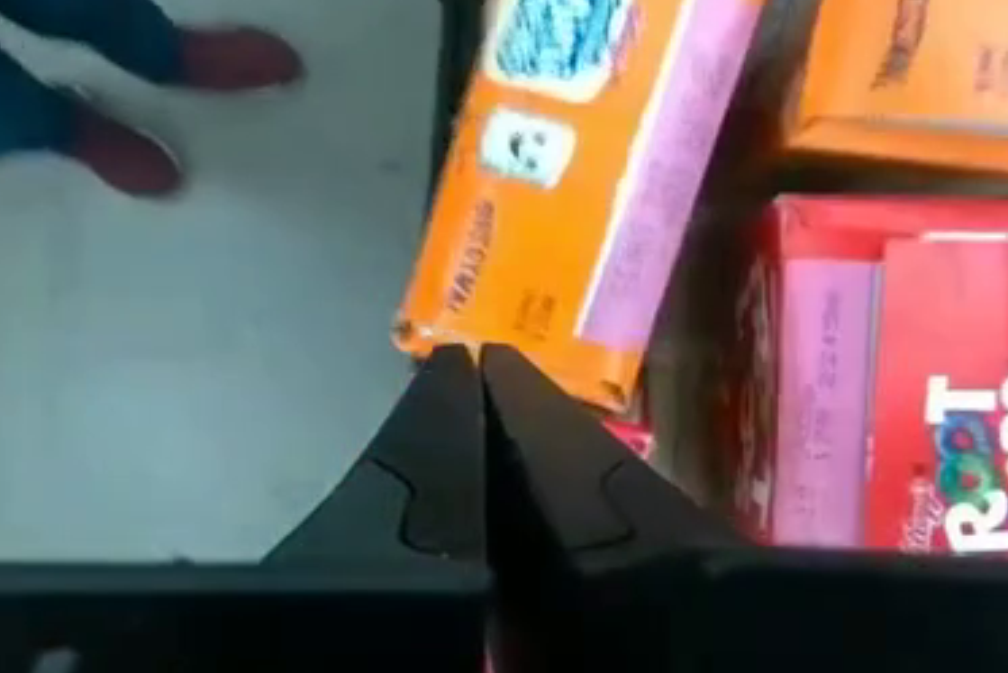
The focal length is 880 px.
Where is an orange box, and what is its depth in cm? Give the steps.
Position in the image: (622, 14)
Opposite edges: (466, 107), (701, 178)
Size in the image = sqrt((701 - 466)^2 + (178 - 107)^2) = 245 px
Real size ≈ 3.6 cm
Depth = focal length * real size / size in the image = 880 * 3.6 / 245 = 12.9 cm
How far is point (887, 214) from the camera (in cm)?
11.8
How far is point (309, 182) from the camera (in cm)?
125.9
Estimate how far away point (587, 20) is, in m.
0.129
